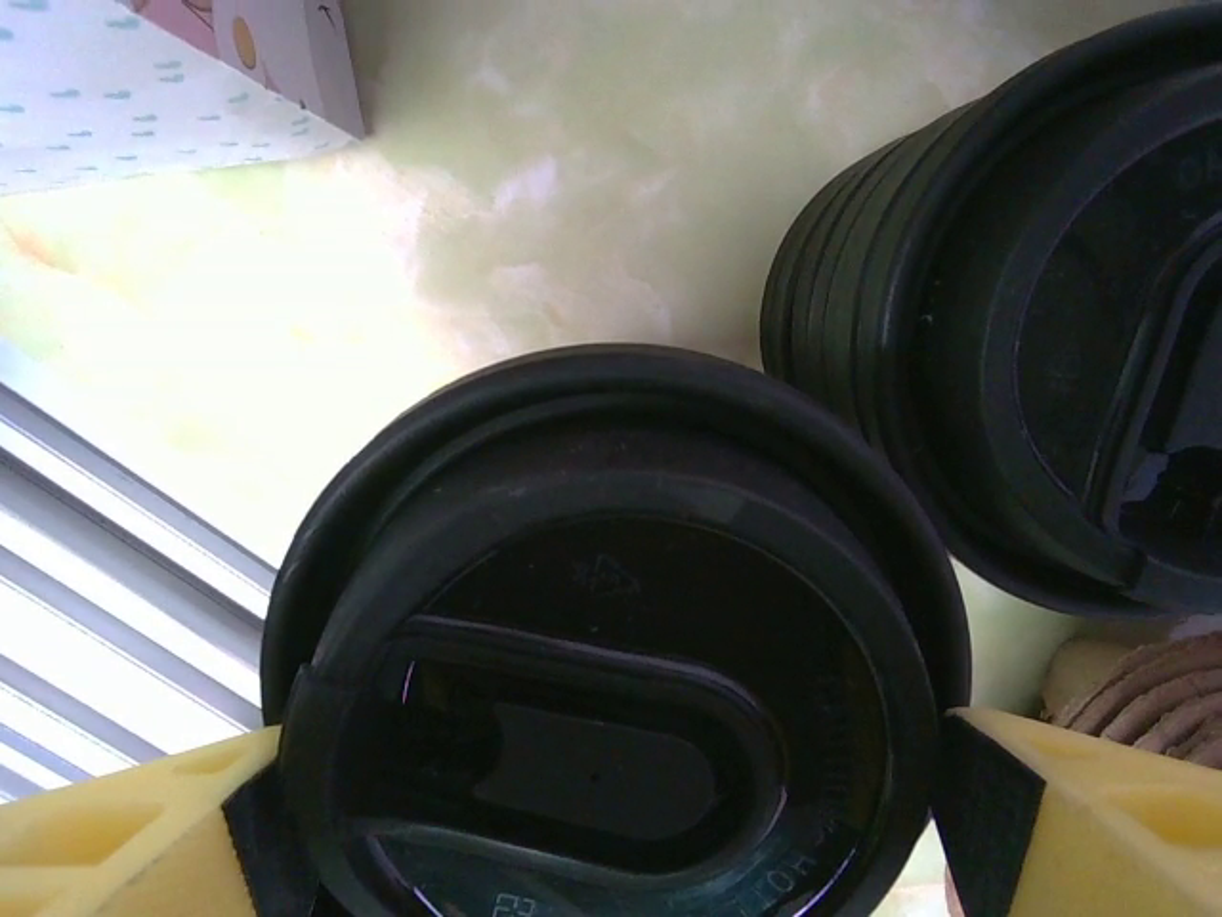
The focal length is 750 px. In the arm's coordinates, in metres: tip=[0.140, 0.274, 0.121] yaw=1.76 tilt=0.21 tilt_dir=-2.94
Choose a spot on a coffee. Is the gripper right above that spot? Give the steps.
Coffee: pixel (611, 652)
Spot straight below the gripper: (630, 751)
Gap right in the image ≈ -0.002 m
Gap up in the image ≈ 0.019 m
Image right, in the arm's axes = (cos(yaw), sin(yaw)) = (cos(1.76), sin(1.76)) = (-0.188, 0.982)
Image up, in the arm's axes = (-sin(yaw), cos(yaw)) = (-0.982, -0.188)
Move = gap right × image right + gap up × image up = -0.002 × (-0.188, 0.982) + 0.019 × (-0.982, -0.188) = (-0.018, -0.006) m
Goal = tip + move = (0.140, 0.274) + (-0.018, -0.006) = (0.122, 0.268) m
Length of the move = √((-0.018)² + (-0.006)²) = 0.019 m
Lined up (within 0.02 m)? 0.019 < 0.02, so yes
